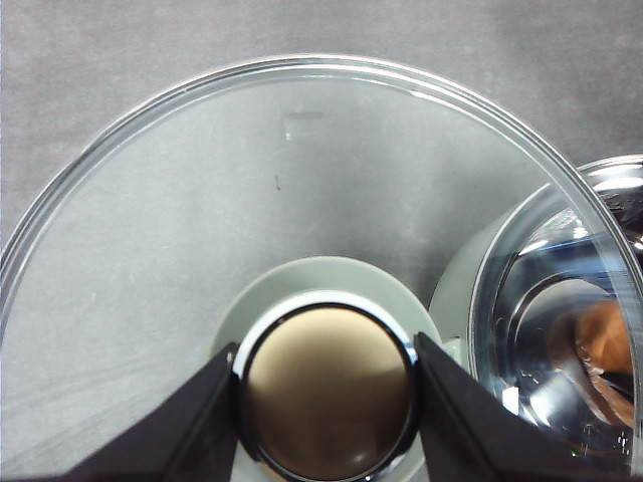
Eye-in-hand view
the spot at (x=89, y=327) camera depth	15.8 in
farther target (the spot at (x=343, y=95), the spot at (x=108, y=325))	the spot at (x=343, y=95)
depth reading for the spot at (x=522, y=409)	12.7 in
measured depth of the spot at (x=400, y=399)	4.0 in
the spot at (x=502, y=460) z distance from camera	2.9 in
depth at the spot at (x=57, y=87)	18.7 in
